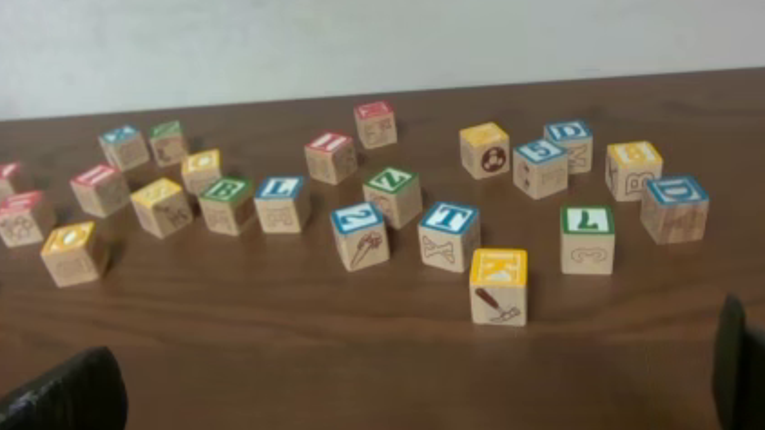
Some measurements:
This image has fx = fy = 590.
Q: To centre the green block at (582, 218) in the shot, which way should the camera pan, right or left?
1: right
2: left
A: 1
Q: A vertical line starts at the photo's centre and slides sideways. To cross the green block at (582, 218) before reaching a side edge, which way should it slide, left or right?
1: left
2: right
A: 2
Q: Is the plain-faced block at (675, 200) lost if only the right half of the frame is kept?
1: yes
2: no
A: 2
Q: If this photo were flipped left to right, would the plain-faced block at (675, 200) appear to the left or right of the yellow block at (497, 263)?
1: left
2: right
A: 1
